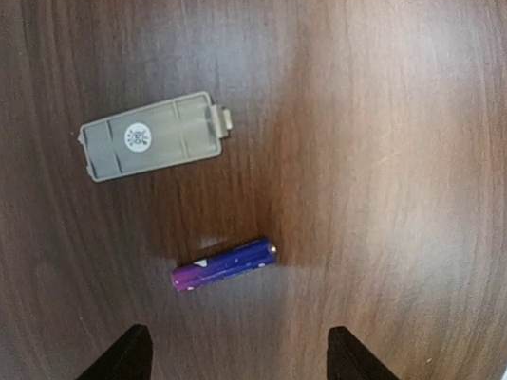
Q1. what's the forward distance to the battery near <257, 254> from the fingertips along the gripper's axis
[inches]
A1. The battery near <257, 254> is 1.3 inches ahead.

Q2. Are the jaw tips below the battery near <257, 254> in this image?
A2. Yes.

